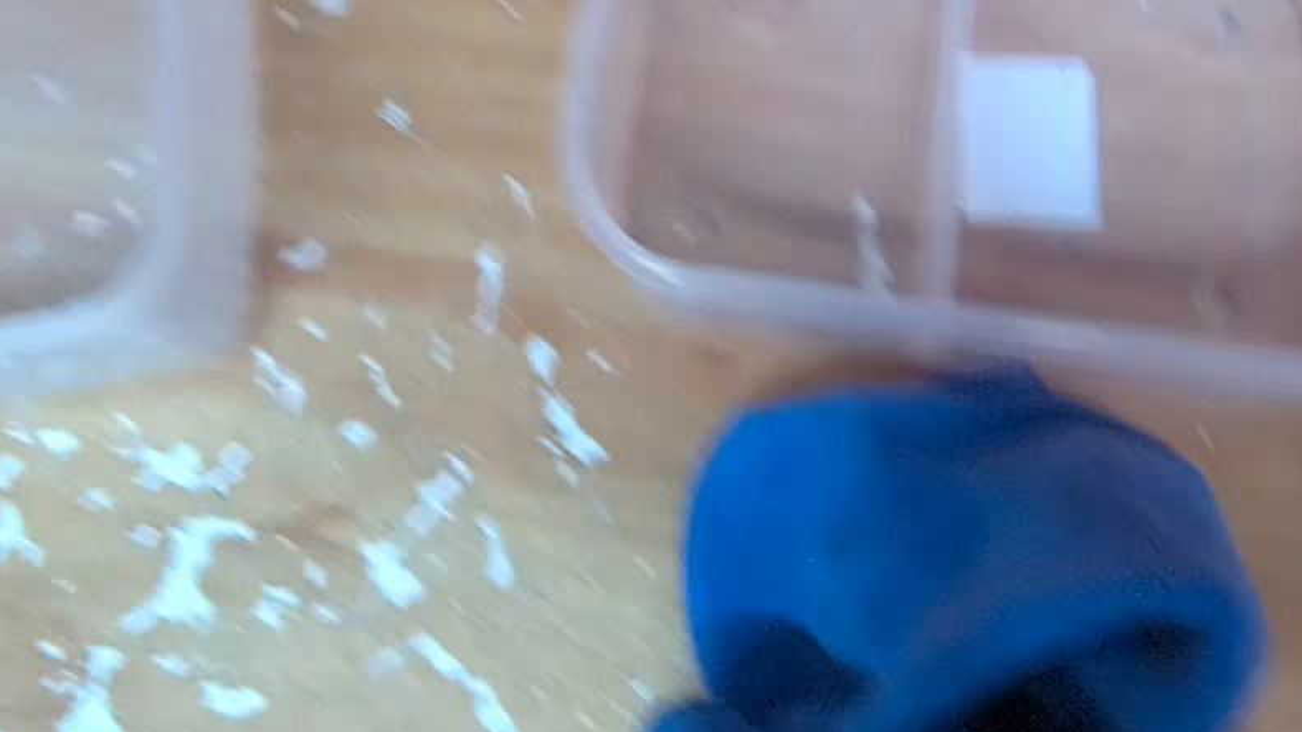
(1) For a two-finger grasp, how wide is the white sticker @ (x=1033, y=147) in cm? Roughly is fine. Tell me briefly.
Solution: About 4 cm.
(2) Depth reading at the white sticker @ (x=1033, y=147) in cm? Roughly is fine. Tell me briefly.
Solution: 30 cm, roughly.
